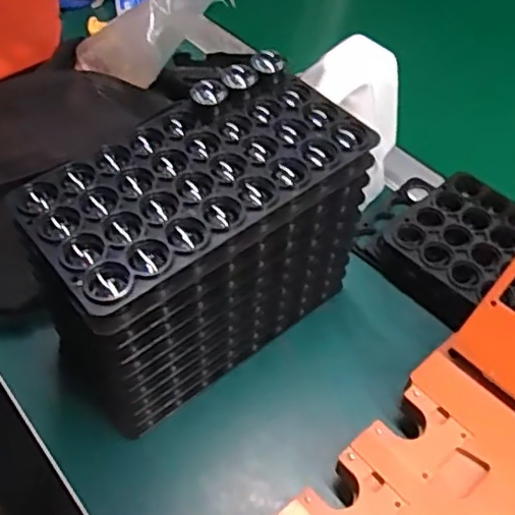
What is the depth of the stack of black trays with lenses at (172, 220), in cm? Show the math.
Endpoints: (66, 366), (372, 129)
Physical span ≈ 24.7 cm
Apparent span = sqrt((372 - 66)^2 + (366 - 129)^2) = 387 px
Focal length ≈ 630 px
Depth = focal length * physical span / apparent span = 630 * 24.7 / 387 = 40.2 cm
